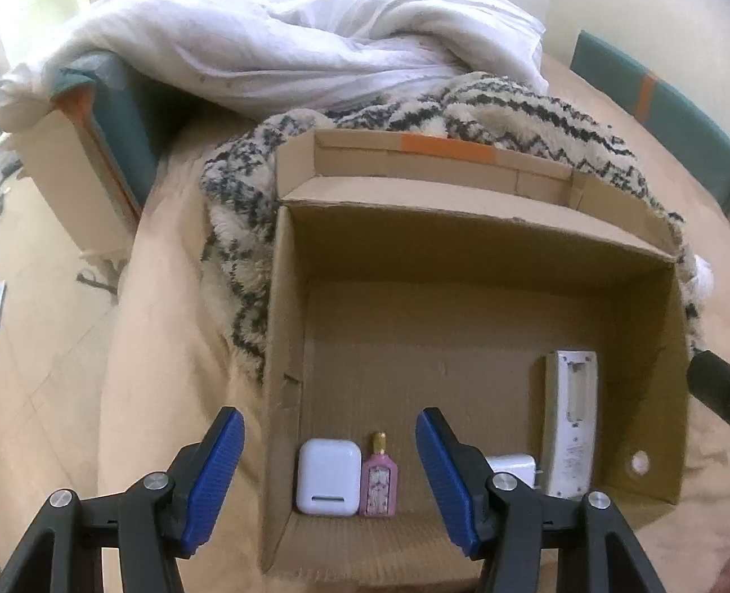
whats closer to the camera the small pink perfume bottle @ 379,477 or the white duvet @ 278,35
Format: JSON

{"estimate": "small pink perfume bottle"}

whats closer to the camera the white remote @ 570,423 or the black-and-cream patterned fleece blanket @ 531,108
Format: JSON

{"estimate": "white remote"}

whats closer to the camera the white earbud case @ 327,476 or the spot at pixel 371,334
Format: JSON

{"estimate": "white earbud case @ 327,476"}

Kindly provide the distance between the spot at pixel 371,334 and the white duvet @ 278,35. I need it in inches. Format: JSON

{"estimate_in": 15.9}

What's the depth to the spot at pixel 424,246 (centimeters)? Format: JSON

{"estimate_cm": 20.7}

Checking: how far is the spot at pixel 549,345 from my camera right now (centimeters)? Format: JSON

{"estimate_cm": 26.1}

